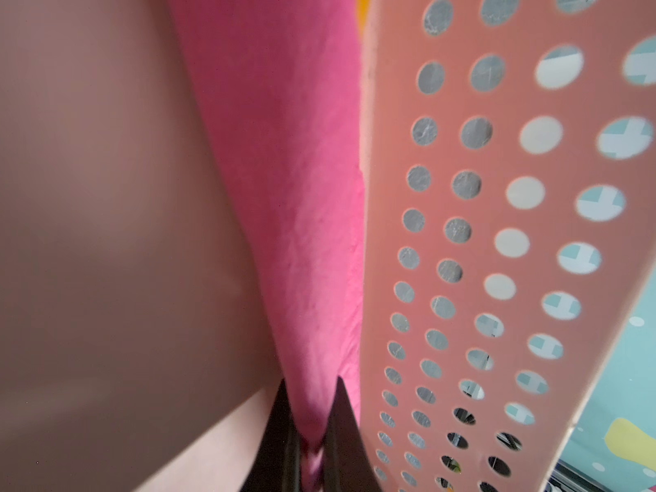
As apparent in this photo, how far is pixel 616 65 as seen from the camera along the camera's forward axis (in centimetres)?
6.5

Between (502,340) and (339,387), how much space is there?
61mm

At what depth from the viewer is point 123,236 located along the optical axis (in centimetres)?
5.0

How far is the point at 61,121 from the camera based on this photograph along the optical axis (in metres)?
0.039

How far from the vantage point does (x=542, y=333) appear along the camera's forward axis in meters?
0.094

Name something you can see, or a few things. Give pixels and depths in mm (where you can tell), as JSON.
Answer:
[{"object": "pink paper", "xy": [288, 170]}, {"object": "holed wall", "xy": [479, 251], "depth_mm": 96}]

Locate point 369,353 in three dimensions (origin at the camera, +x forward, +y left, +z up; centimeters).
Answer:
(14.2, -2.1, -5.1)

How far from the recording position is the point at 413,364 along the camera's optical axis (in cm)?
12.8

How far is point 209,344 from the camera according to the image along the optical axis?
0.072 m

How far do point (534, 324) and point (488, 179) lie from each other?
0.047 meters

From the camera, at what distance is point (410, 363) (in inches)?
5.10

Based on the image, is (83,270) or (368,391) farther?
(368,391)

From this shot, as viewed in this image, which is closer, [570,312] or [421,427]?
[570,312]

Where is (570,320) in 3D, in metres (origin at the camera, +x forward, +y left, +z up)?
(0.088, -0.073, -0.021)

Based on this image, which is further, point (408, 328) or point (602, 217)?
point (408, 328)

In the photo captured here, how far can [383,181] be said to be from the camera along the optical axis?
108mm

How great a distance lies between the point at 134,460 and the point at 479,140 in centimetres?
12.2

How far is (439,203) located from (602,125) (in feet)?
0.137
